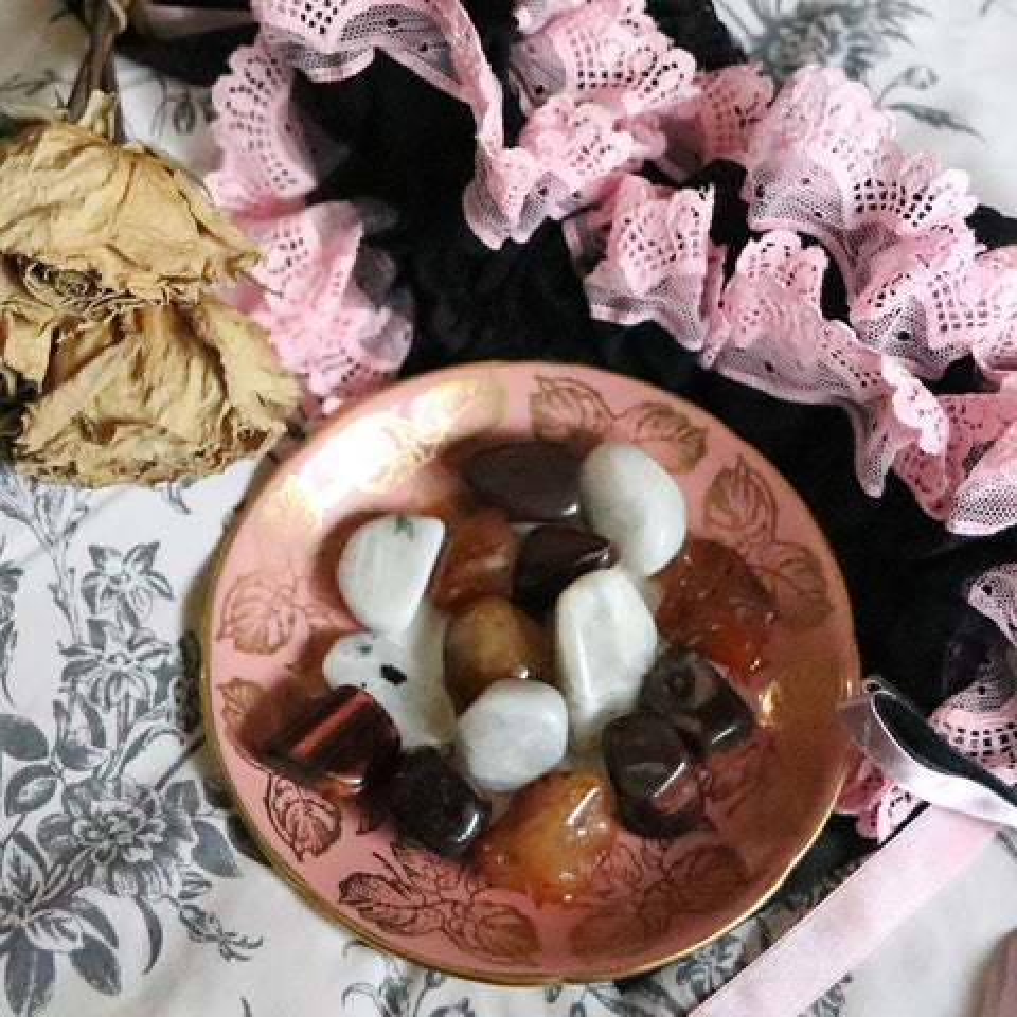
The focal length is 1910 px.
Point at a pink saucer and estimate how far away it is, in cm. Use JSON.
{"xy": [636, 878], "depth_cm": 39.3}
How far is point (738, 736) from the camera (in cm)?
39.7
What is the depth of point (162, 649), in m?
0.404
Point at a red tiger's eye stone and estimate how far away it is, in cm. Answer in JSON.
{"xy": [335, 740], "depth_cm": 38.6}
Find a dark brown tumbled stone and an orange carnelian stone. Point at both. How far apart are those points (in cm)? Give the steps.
Dark brown tumbled stone: pixel (651, 776), depth ≈ 38.3 cm
Orange carnelian stone: pixel (549, 837), depth ≈ 38.1 cm
Gap across the image ≈ 2.4 cm
Depth gap = 38.3 - 38.1 = 0.2 cm
Distance = √(gap across the image² + depth gap²) = √(2.4² + 0.2²) = 2.4 cm
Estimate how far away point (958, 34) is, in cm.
45.2
